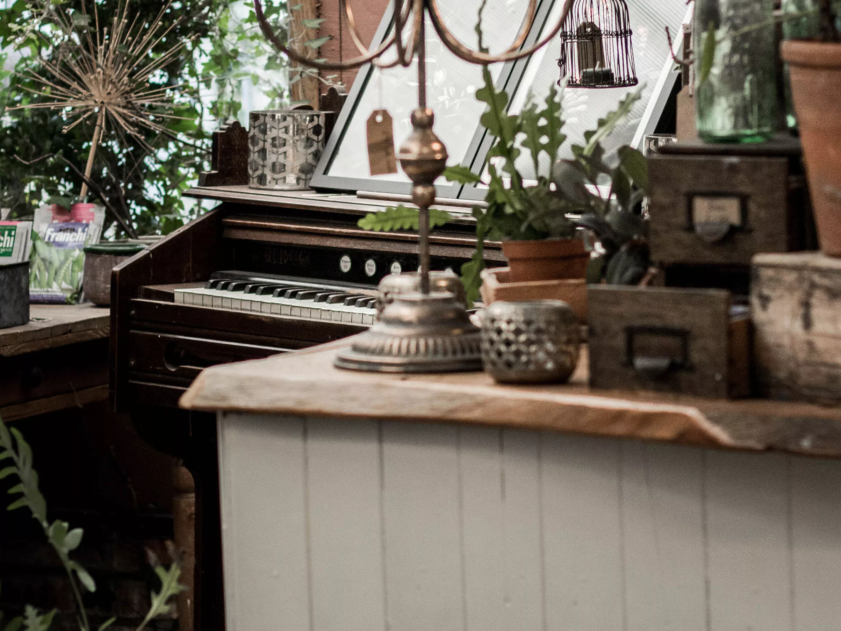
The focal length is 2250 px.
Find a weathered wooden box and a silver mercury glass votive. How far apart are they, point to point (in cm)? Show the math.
Weathered wooden box: at (667, 341), depth ≈ 252.9 cm
Silver mercury glass votive: at (530, 341), depth ≈ 261.4 cm
Difference in the image plane ≈ 14.9 cm
Depth difference = 261.4 - 252.9 = 8.5 cm
Total distance = √(difference in the image plane² + depth difference²) = √(14.9² + 8.5²) = 17.2 cm
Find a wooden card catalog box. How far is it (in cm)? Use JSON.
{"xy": [727, 203], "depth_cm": 257.2}
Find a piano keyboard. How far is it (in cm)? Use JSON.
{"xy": [283, 298], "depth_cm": 456.0}
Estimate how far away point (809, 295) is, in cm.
246.3
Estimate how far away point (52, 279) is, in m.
5.29
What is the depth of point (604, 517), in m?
2.64
